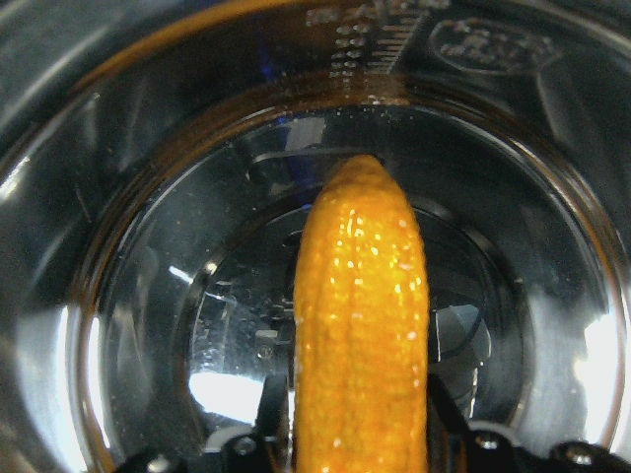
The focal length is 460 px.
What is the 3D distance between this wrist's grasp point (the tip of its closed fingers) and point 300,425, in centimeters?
3.8

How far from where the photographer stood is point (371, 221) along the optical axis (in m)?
0.127

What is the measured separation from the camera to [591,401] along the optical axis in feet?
0.550

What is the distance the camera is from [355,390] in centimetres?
12.1

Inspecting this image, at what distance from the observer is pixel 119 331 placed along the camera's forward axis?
153 millimetres

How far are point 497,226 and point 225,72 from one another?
0.112m

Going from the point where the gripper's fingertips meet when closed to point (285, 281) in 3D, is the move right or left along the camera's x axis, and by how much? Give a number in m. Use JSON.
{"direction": "left", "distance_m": 0.025}

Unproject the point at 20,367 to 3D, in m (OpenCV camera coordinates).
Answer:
(-0.079, 0.035, 0.120)

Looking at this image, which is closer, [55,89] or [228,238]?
[55,89]

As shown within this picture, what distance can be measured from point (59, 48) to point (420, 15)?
0.072 metres

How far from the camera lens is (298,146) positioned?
0.508 ft

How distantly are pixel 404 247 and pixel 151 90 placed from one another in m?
0.076

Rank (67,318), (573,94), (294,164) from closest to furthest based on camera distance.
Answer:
(573,94), (67,318), (294,164)

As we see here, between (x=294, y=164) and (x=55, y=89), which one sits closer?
(x=55, y=89)

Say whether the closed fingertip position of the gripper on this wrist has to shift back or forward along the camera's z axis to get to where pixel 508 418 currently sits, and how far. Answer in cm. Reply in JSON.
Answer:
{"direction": "forward", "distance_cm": 2.4}

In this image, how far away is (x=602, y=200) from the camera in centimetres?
14.1

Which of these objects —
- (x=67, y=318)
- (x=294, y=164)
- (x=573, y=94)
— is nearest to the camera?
(x=573, y=94)

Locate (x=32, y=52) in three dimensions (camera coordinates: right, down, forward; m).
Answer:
(-0.052, -0.032, 0.081)

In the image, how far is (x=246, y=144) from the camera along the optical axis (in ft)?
0.480

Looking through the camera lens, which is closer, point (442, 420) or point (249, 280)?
point (442, 420)

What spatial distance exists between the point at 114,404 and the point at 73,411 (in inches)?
0.58

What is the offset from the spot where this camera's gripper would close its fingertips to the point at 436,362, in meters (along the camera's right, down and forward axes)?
(0.035, -0.008, 0.024)

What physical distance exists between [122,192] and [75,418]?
0.073 m

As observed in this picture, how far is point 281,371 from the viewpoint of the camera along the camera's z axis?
0.177 metres

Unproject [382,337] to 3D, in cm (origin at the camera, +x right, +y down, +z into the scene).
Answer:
(1.6, 2.8, 12.3)

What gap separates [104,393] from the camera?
150 millimetres

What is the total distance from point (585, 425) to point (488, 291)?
0.194 ft
